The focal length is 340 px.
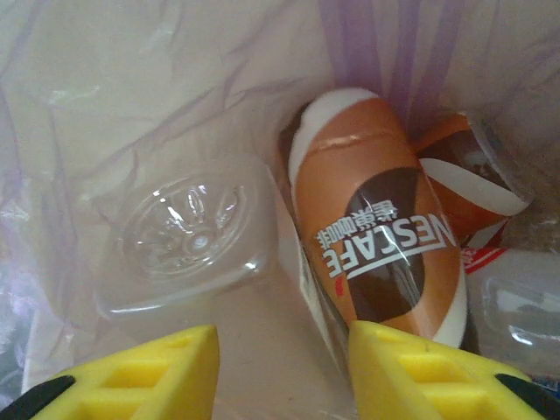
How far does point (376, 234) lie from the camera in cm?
12.0

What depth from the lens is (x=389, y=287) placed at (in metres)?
0.12

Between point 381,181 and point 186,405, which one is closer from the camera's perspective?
point 186,405

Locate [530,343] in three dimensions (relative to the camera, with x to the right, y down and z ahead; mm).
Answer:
(97, 52, 131)

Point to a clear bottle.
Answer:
(188, 237)

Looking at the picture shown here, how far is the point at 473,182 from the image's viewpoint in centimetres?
15.6

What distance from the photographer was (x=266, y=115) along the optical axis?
143 millimetres

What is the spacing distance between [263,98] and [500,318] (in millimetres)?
128

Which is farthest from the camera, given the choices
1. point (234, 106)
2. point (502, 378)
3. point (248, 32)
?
point (234, 106)

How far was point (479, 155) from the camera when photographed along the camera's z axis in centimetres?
15.5

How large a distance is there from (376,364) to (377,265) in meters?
0.05

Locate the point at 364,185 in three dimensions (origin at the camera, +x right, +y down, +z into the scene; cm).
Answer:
(3.0, -0.9, 12.4)

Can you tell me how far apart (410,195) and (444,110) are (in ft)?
0.23

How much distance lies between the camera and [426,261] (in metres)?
0.12

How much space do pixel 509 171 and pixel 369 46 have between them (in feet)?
0.29

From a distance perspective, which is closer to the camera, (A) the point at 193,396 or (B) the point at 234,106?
(A) the point at 193,396

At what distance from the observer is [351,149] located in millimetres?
129

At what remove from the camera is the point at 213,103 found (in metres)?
0.13

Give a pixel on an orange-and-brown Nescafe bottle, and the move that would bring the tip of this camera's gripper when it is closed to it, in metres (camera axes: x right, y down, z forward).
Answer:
[376, 246], offset (0.032, -0.023, 0.026)
